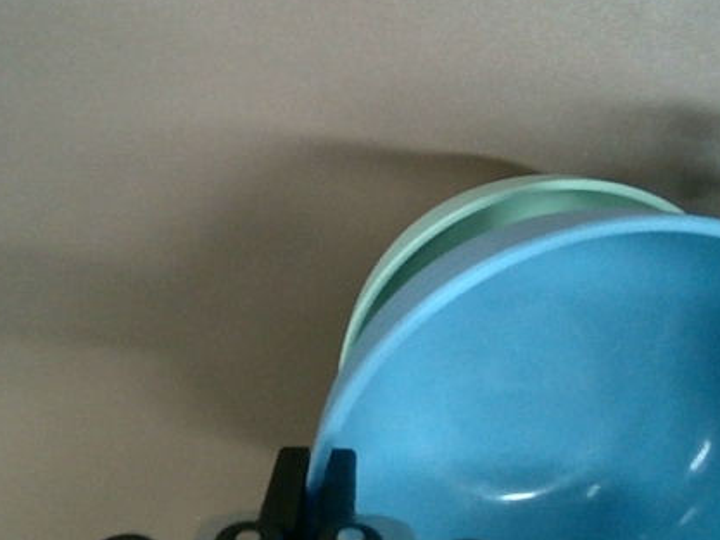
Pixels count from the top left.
| the spot at pixel x=541, y=144 distance to camera | 9 inches. |
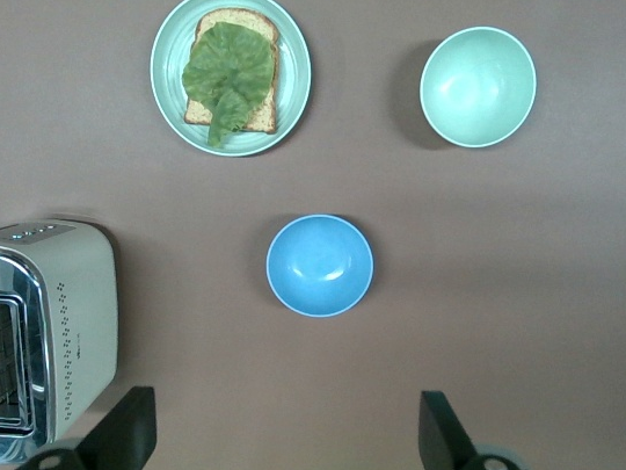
| the blue bowl @ x=320, y=265 distance to camera | 24 inches. |
